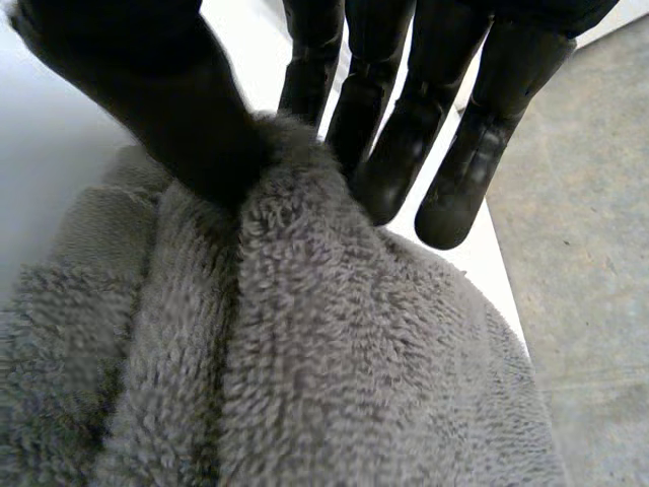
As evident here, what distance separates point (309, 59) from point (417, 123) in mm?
50

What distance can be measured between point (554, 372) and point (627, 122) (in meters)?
0.419

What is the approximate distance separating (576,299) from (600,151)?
0.253m

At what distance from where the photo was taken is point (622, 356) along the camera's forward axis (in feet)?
1.743

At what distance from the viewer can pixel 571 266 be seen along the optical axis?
0.611 meters

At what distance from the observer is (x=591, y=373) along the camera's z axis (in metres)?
0.545

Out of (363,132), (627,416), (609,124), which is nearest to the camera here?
(363,132)

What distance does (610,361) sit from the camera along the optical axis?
1.762ft

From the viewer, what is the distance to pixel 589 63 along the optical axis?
0.719 m

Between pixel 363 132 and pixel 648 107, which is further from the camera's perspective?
pixel 648 107

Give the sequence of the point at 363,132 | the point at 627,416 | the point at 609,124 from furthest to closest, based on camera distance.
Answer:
the point at 609,124 > the point at 627,416 > the point at 363,132

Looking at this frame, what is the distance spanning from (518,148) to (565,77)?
0.159m

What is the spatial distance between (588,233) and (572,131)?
0.647 ft

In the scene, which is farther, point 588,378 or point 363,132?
point 588,378

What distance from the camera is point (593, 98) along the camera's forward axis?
0.688 m

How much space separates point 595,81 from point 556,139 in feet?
0.401

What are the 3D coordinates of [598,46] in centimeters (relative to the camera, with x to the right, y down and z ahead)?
(50.5, -35.3, 72.0)

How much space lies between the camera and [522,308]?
2.073 feet

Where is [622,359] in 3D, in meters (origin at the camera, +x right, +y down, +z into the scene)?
(0.404, 0.160, 0.530)

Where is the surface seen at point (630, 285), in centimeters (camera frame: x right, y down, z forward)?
(43.4, 6.4, 55.5)

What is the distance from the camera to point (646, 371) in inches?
20.08

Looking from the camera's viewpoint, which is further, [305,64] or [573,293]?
[573,293]

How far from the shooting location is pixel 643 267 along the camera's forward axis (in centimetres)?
55.3
